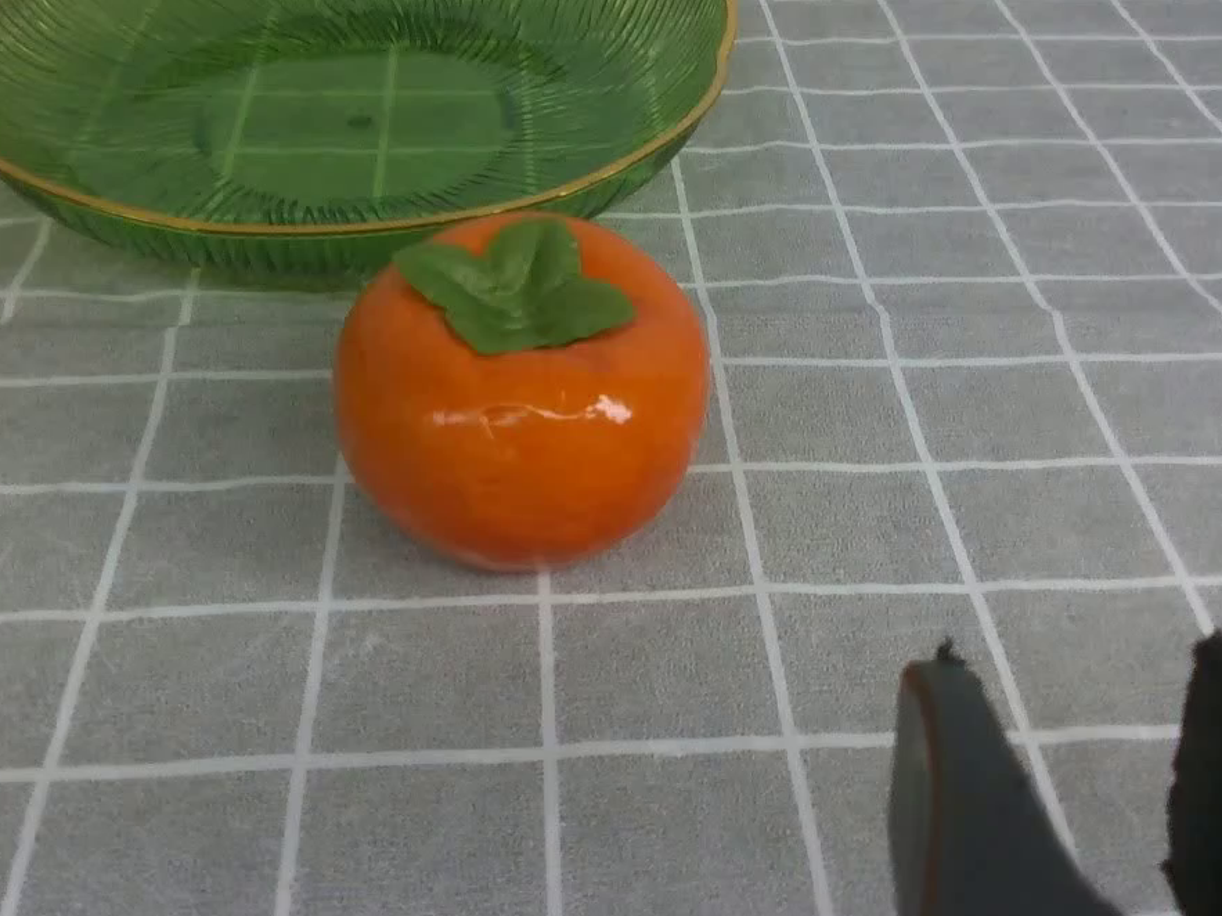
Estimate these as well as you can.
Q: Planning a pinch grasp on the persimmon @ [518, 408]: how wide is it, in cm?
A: 7.8cm
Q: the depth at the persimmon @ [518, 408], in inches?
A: 9.5in
